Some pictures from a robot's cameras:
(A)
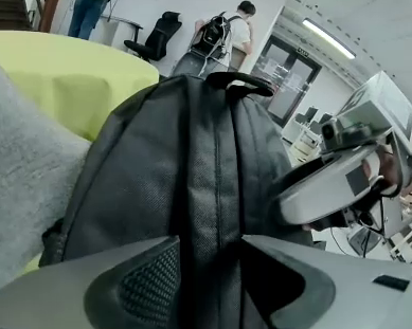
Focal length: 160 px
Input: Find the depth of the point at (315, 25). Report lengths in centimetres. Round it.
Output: 189 centimeters
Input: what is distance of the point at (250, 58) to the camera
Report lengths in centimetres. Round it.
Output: 210 centimeters
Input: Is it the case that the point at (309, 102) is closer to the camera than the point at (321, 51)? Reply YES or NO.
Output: NO
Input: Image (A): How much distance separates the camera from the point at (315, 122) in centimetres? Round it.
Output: 325 centimeters
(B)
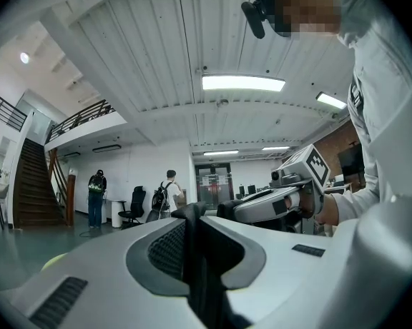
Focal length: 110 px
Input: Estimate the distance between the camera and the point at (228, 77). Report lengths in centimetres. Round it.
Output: 110 centimeters
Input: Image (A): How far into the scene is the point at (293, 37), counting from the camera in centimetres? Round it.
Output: 318 centimeters
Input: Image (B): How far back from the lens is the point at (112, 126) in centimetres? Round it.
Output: 182 centimeters
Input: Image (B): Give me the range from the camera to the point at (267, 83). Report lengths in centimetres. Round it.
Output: 118 centimeters
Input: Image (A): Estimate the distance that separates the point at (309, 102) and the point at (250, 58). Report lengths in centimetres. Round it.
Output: 331 centimeters
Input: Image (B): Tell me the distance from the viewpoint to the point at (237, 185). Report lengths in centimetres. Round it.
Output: 465 centimeters
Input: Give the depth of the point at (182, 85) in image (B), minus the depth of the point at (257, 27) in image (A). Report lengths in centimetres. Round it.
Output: -31 centimeters
